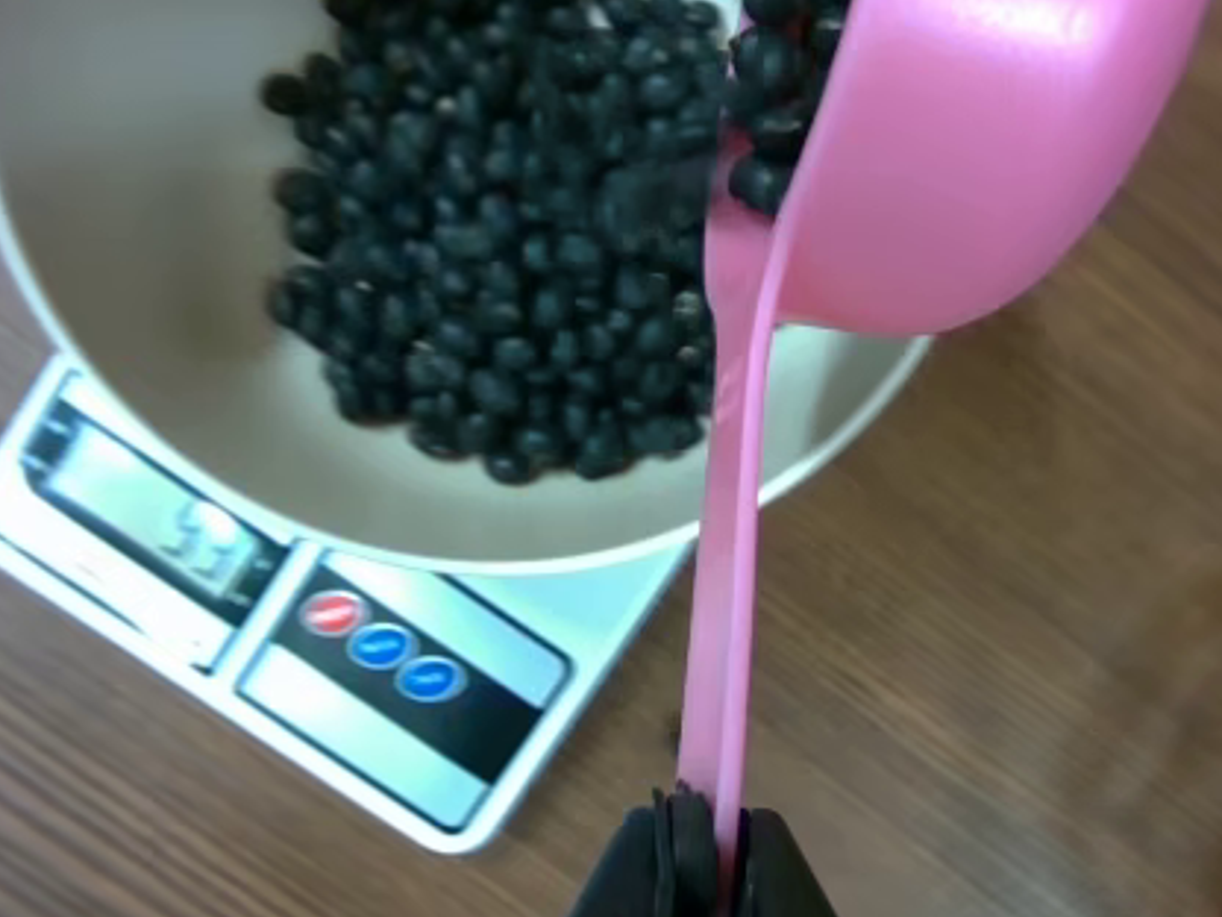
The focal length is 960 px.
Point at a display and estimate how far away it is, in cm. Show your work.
Position in the image: (107, 480)
Opposite edges: (65, 453), (241, 570)
Size in the image = sqrt((241 - 65)^2 + (570 - 453)^2) = 211 px
True size ≈ 5.1 cm
Depth = focal length * true size / size in the image = 960 * 5.1 / 211 = 23.2 cm
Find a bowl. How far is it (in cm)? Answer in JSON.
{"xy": [133, 151], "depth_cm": 18.0}
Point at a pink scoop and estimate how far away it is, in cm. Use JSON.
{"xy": [1000, 83], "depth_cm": 10.2}
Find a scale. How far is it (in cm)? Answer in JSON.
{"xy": [406, 674], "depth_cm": 23.4}
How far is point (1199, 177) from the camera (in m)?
0.271
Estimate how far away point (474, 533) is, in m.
0.173
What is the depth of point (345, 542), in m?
0.154
